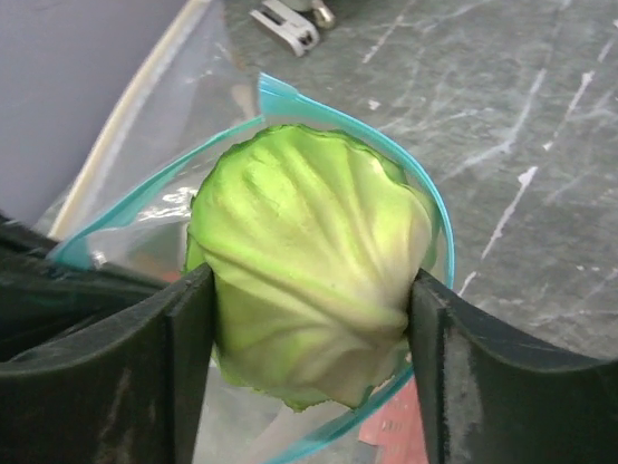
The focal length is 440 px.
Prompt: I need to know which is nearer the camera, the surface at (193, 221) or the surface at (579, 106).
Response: surface at (193, 221)

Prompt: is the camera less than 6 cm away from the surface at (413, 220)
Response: no

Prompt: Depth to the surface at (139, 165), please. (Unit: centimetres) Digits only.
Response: 25.9

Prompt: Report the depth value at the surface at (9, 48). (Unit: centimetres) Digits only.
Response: 50.9

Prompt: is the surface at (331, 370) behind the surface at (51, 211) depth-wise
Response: no

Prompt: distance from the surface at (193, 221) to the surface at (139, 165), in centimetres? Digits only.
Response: 13.5

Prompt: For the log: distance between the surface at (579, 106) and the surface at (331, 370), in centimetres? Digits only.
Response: 38.7

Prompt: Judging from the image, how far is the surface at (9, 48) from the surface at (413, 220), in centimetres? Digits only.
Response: 56.9

